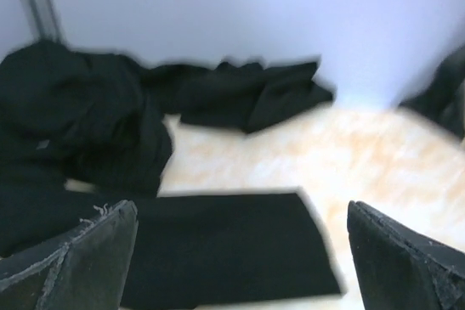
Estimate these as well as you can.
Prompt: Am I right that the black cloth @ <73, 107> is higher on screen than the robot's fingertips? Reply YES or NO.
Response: YES

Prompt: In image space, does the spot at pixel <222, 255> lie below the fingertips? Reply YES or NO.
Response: YES

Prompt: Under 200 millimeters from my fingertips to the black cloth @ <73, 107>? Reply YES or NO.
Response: NO

